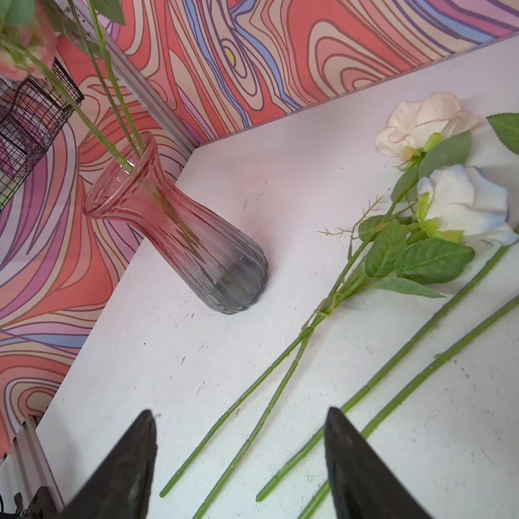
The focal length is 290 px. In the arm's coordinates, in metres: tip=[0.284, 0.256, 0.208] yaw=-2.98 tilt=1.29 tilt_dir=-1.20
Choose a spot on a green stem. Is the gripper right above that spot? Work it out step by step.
Green stem: at (315, 501)
Where the gripper would land: (390, 490)
Gap right in the picture ≈ -0.058 m
Gap up in the picture ≈ -0.003 m
Picture right, in the arm's axes = (cos(yaw), sin(yaw)) = (cos(-2.98), sin(-2.98)) = (-0.987, -0.161)
Picture up, in the arm's axes = (-sin(yaw), cos(yaw)) = (0.161, -0.987)
Move = gap right × picture right + gap up × picture up = -0.058 × (-0.987, -0.161) + (-0.003) × (0.161, -0.987) = (0.057, 0.012) m
Target = tip + move = (0.284, 0.256) + (0.057, 0.012) = (0.341, 0.268) m
Distance to move = √(0.057² + 0.012²) = 0.058 m
Lined up (within 0.02 m)? 0.058 ≥ 0.02, so no
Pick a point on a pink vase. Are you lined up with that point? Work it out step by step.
Pink vase: at (214, 256)
Where the gripper would land: (390, 490)
Gap right in the picture ≈ -0.094 m
Gap up in the picture ≈ 0.198 m
Picture right, in the arm's axes = (cos(yaw), sin(yaw)) = (cos(-2.98), sin(-2.98)) = (-0.987, -0.161)
Picture up, in the arm's axes = (-sin(yaw), cos(yaw)) = (0.161, -0.987)
Move = gap right × picture right + gap up × picture up = -0.094 × (-0.987, -0.161) + 0.198 × (0.161, -0.987) = (0.125, -0.180) m
Target = tip + move = (0.284, 0.256) + (0.125, -0.180) = (0.409, 0.076) m
Distance to move = √(0.125² + (-0.180)²) = 0.219 m
Lined up (within 0.02 m)? 0.219 ≥ 0.02, so no
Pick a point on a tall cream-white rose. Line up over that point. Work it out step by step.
Tall cream-white rose: at (419, 120)
Where the gripper would land: (390, 490)
Gap right in the picture ≈ 0.147 m
Gap up in the picture ≈ 0.278 m
Picture right, in the arm's axes = (cos(yaw), sin(yaw)) = (cos(-2.98), sin(-2.98)) = (-0.987, -0.161)
Picture up, in the arm's axes = (-sin(yaw), cos(yaw)) = (0.161, -0.987)
Move = gap right × picture right + gap up × picture up = 0.147 × (-0.987, -0.161) + 0.278 × (0.161, -0.987) = (-0.100, -0.298) m
Target = tip + move = (0.284, 0.256) + (-0.100, -0.298) = (0.184, -0.042) m
Distance to move = √((-0.100)² + (-0.298)²) = 0.314 m
Lined up to begin with (within 0.02 m)? 0.314 ≥ 0.02, so no
